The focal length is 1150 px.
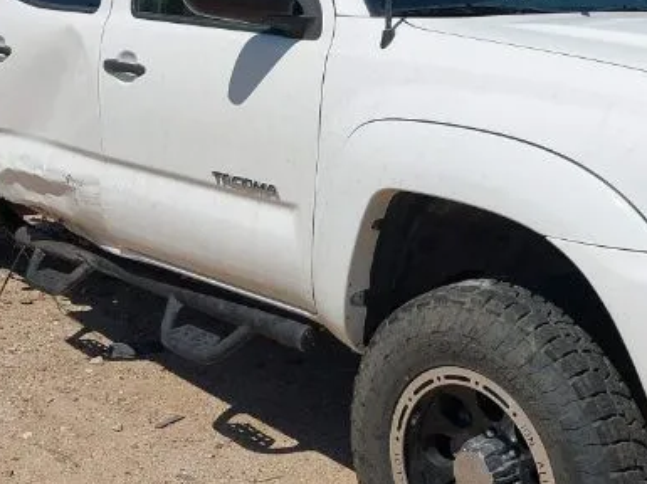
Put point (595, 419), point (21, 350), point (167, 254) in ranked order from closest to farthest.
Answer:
point (595, 419) → point (167, 254) → point (21, 350)

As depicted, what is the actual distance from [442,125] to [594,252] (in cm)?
55

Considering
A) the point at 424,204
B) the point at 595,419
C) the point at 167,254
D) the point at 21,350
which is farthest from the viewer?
the point at 21,350

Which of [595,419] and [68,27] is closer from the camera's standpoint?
[595,419]

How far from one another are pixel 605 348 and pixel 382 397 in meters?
0.63

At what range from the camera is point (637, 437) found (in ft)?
8.42

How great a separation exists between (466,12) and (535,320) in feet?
3.44

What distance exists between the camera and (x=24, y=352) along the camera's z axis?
212 inches

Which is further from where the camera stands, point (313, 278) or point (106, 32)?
point (106, 32)

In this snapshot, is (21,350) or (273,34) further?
(21,350)

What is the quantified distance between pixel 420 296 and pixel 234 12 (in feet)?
3.09

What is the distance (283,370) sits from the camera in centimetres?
501

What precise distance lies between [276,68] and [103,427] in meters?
1.79

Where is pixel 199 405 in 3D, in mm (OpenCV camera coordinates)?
(-484, 646, 4662)

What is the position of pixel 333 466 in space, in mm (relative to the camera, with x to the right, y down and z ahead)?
(39, 782, 4069)

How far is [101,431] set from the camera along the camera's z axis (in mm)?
4456

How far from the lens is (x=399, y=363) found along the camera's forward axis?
117 inches

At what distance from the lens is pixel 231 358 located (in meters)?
5.18

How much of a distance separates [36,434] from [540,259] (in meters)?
2.25

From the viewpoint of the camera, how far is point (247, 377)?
16.2 ft

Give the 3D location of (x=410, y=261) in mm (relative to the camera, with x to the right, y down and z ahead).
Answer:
(250, 55, 3283)

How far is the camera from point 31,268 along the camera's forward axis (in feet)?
16.1

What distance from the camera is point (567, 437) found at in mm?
2573
